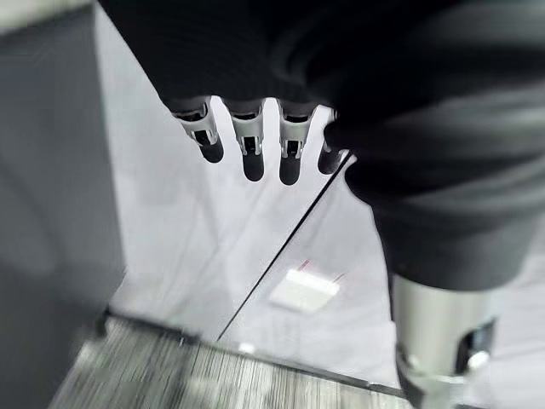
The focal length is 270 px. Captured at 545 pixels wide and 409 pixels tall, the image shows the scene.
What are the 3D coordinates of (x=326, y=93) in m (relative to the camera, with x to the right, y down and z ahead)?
(0.012, -0.030, 0.062)

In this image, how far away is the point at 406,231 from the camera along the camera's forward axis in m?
0.073

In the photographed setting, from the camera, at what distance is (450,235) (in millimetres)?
67

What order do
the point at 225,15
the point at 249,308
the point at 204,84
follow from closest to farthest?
1. the point at 225,15
2. the point at 204,84
3. the point at 249,308

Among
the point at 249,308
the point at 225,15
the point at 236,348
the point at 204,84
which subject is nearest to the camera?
the point at 225,15

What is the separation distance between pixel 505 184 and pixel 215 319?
0.528m

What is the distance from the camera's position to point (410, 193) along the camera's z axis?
0.209 ft

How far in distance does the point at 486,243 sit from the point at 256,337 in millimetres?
545

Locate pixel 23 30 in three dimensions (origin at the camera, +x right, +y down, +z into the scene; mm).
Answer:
(-140, -106, 141)

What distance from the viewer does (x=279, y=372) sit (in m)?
0.692

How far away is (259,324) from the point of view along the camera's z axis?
0.500 m

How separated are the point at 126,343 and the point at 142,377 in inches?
3.41

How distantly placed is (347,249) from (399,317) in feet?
0.767

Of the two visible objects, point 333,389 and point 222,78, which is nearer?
point 222,78

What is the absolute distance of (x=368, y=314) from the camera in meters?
0.426

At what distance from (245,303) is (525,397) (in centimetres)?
69.5

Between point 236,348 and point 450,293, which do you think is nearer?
point 450,293

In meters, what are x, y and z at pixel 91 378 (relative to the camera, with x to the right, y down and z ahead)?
(-0.389, 0.330, 0.554)

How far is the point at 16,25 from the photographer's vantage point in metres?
0.137

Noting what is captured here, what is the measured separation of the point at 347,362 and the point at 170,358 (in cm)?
41.1

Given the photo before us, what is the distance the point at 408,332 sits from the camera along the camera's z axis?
3.84 inches

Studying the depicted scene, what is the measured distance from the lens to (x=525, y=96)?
45 millimetres
